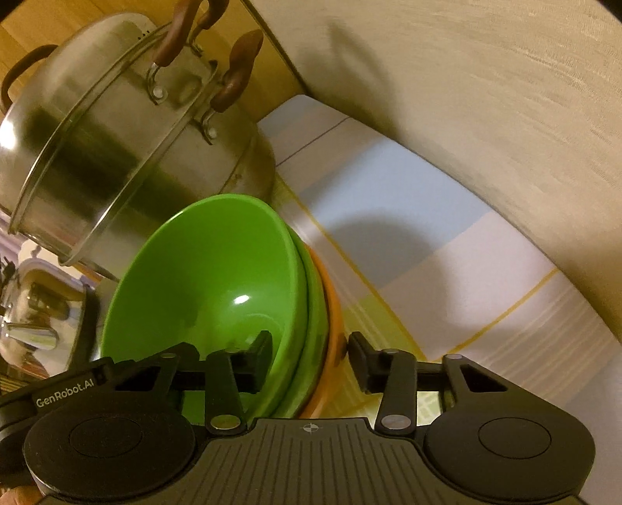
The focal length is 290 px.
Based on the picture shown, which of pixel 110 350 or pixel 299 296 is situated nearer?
pixel 299 296

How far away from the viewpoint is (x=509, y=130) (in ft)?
0.434

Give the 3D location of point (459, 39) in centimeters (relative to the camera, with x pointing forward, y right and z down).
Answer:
(11.0, 8.6, -13.0)

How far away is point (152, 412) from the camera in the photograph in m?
0.055

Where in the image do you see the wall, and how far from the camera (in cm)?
(486, 116), 14.4 cm

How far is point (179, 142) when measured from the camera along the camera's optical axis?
19.5 centimetres

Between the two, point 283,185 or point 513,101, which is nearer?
point 513,101

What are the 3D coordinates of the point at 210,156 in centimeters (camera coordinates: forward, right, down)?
(22.2, -8.2, -9.3)

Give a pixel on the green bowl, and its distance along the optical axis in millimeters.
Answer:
[218,272], 185 millimeters

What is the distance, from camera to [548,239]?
156 millimetres

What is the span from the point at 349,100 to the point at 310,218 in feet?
0.577

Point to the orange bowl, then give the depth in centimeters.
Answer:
(334, 322), 12.2 centimeters

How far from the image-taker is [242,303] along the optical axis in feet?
0.622

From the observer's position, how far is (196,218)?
163mm

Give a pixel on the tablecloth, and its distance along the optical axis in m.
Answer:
(428, 252), 0.205 m

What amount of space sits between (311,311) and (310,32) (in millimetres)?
323

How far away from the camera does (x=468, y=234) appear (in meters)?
0.195

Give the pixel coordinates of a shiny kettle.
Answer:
[35,318]

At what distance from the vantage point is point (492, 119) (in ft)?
0.462

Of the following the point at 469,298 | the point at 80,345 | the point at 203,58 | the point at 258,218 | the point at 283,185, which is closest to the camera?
the point at 258,218

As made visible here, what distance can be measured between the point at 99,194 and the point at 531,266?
0.317 metres

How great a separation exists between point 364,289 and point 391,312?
29 millimetres
